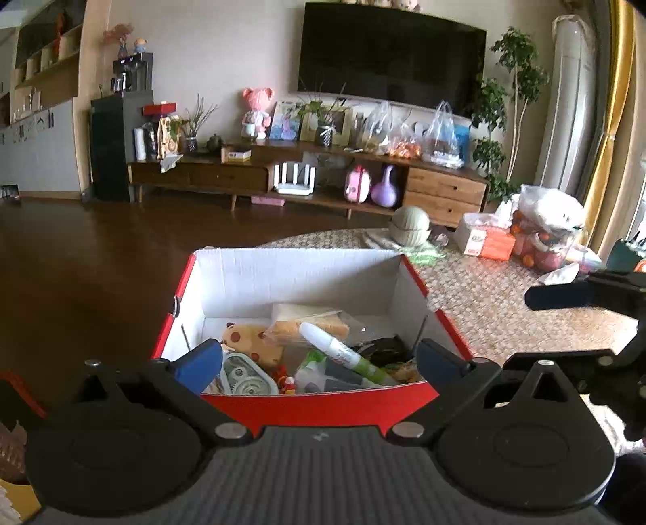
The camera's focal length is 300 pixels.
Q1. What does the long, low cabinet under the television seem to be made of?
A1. It seems to be made of brown wood.

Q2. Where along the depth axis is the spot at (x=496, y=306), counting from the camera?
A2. Around 499 mm.

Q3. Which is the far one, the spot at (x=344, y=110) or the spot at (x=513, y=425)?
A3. The spot at (x=344, y=110).

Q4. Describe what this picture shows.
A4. A black gripper is in front of an open box of assorted items on a table, with a living room, a wall-mounted television and a long low cabinet behind it.

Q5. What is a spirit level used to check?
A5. Whether a surface is level or plumb

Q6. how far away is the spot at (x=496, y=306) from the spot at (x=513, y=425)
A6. Around 536 mm.

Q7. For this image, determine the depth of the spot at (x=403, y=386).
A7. Around 214 mm.

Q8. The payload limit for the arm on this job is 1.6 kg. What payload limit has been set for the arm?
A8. The payload limit is set to 1.6 kg.

